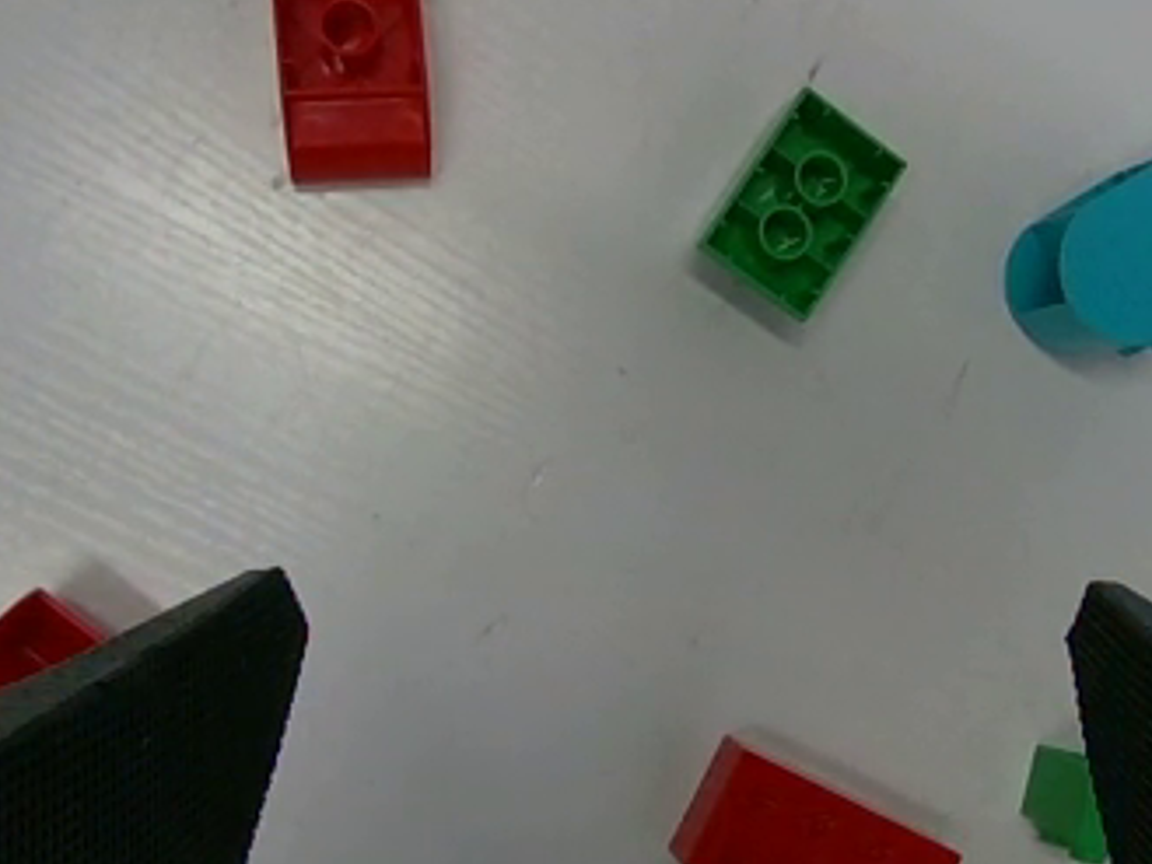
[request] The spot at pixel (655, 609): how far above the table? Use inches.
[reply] 0.0
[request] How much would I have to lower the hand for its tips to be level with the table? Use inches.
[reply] 7.2
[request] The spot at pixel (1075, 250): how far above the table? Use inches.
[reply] 1.2
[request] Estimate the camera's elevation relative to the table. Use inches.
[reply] 12.9
